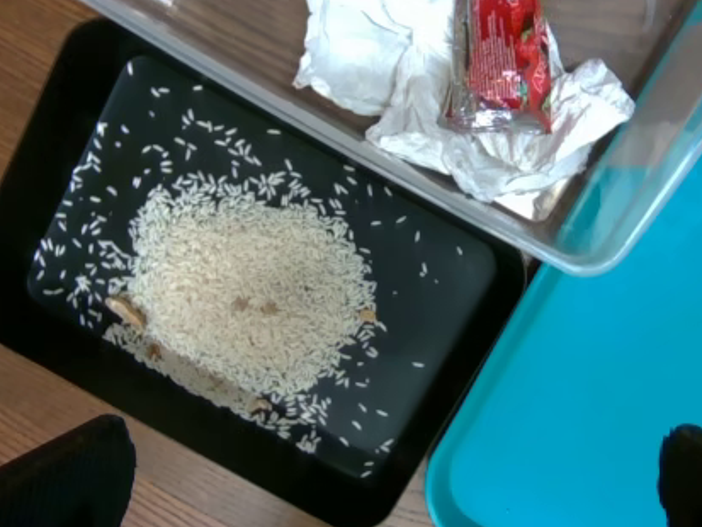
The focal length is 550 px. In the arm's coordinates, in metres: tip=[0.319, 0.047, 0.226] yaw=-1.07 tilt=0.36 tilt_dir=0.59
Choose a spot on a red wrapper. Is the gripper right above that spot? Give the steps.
Red wrapper: pixel (502, 85)
Going straight down, the gripper lands at: (411, 272)
Error right in the image ≈ 0.041 m
Error up in the image ≈ 0.096 m
Image right, in the arm's axes = (cos(yaw), sin(yaw)) = (cos(-1.07), sin(-1.07)) = (0.480, -0.877)
Image up, in the arm's axes = (-sin(yaw), cos(yaw)) = (0.877, 0.480)
Move = error right · image right + error up · image up = 0.041 · (0.480, -0.877) + 0.096 · (0.877, 0.480) = (0.104, 0.010) m
Target = tip + move = (0.319, 0.047) + (0.104, 0.010) = (0.423, 0.057) m
Distance to move = √(0.104² + 0.010²) = 0.104 m
Lined up (within 0.02 m)? 0.104 ≥ 0.02, so no
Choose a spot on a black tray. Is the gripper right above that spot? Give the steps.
Black tray: pixel (327, 490)
Going straight down, the gripper lands at: (411, 272)
Error right in the image ≈ -0.050 m
Error up in the image ≈ -0.132 m
Image right, in the arm's axes = (cos(yaw), sin(yaw)) = (cos(-1.07), sin(-1.07)) = (0.480, -0.877)
Image up, in the arm's axes = (-sin(yaw), cos(yaw)) = (0.877, 0.480)
Move = error right · image right + error up · image up = -0.050 · (0.480, -0.877) + (-0.132) · (0.877, 0.480) = (-0.140, -0.020) m
Target = tip + move = (0.319, 0.047) + (-0.140, -0.020) = (0.179, 0.027) m
Distance to move = √((-0.140)² + (-0.020)²) = 0.141 m
Lined up (within 0.02 m)? 0.141 ≥ 0.02, so no
